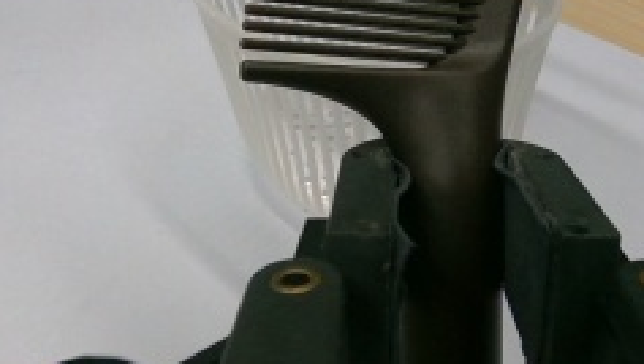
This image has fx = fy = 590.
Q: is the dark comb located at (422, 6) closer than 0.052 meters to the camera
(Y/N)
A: N
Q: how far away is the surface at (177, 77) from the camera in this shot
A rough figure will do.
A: 0.33 meters
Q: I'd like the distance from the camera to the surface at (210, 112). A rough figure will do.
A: 0.30 meters
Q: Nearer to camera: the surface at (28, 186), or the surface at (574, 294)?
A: the surface at (574, 294)
